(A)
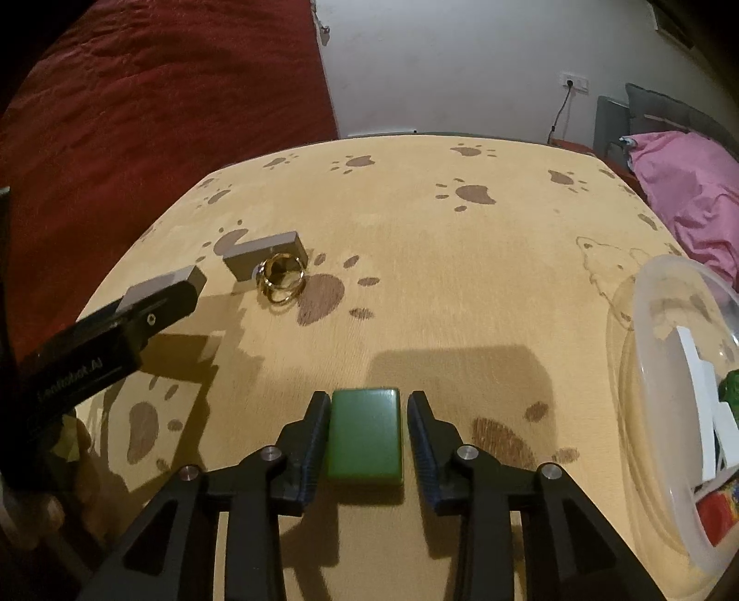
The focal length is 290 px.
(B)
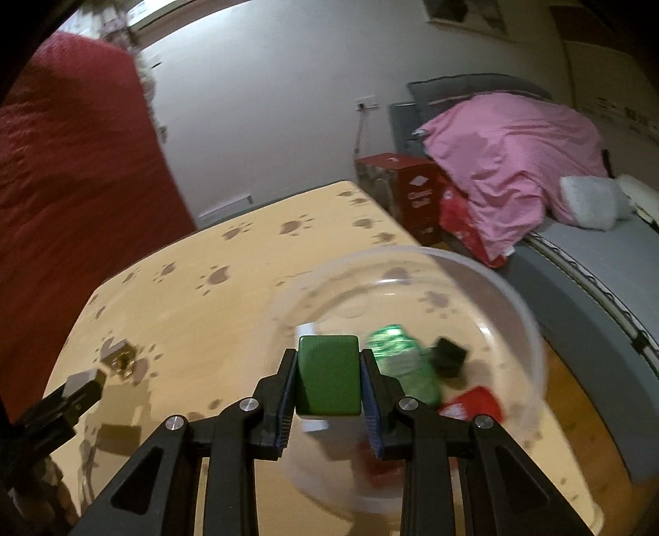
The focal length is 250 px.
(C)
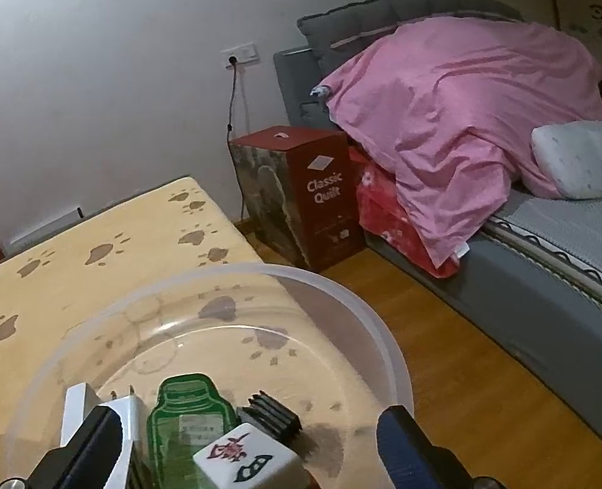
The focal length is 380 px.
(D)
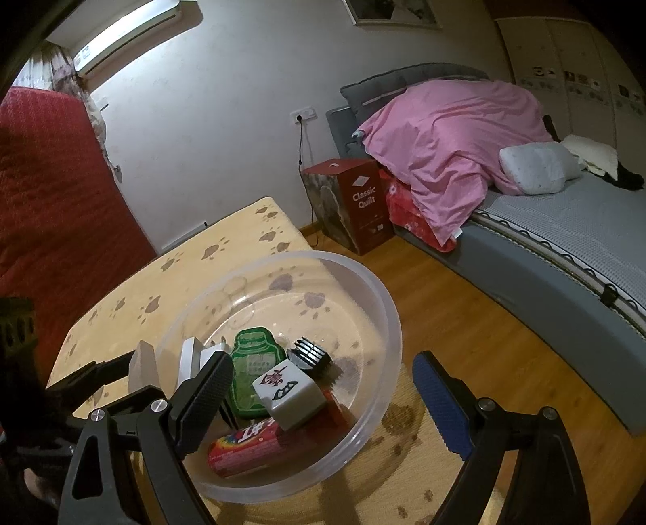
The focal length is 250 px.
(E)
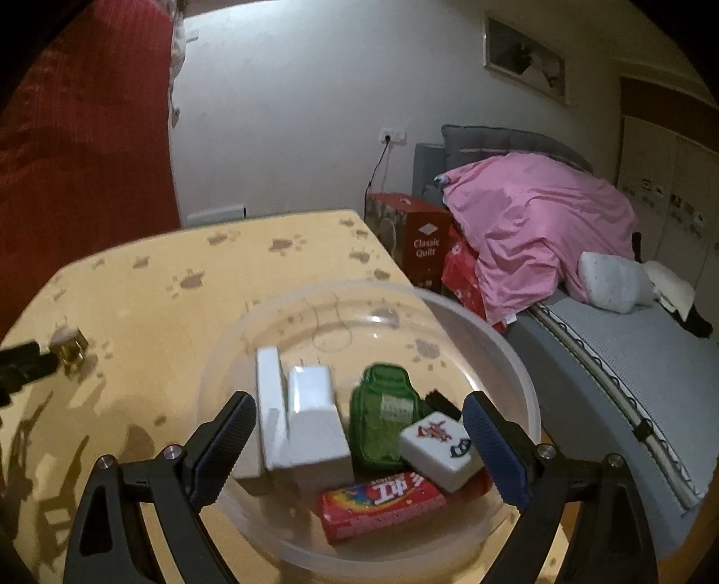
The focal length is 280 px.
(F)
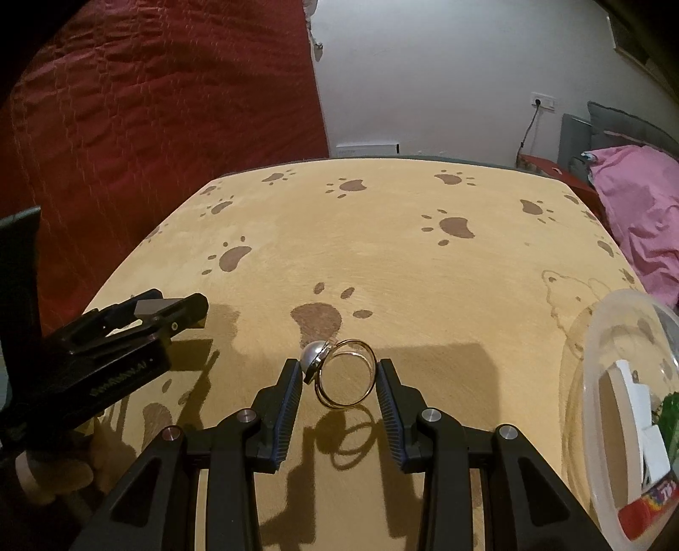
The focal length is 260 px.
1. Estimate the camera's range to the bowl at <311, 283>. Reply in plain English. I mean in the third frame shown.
Approximately 23 centimetres.
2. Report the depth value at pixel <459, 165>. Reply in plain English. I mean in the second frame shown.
I'd estimate 106 centimetres.
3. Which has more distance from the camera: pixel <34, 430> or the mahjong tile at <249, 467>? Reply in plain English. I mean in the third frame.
The more distant is pixel <34, 430>.
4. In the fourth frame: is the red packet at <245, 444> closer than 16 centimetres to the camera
yep
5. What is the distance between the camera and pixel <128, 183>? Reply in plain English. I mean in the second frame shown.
The camera is 82 centimetres from pixel <128, 183>.
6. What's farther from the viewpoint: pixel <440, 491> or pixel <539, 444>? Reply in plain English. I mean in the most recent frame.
Pixel <539, 444> lies farther out.
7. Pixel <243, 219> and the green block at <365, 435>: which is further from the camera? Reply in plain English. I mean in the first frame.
Pixel <243, 219> is more distant.
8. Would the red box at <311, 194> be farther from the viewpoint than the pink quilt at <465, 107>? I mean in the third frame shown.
yep
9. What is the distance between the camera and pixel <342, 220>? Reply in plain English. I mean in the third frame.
I'd say 152 centimetres.
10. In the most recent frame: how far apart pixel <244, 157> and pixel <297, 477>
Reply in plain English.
Around 83 centimetres, point to point.
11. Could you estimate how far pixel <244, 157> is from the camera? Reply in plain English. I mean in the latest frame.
69 centimetres from the camera.
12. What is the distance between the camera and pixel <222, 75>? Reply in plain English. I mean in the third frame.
Approximately 165 centimetres.
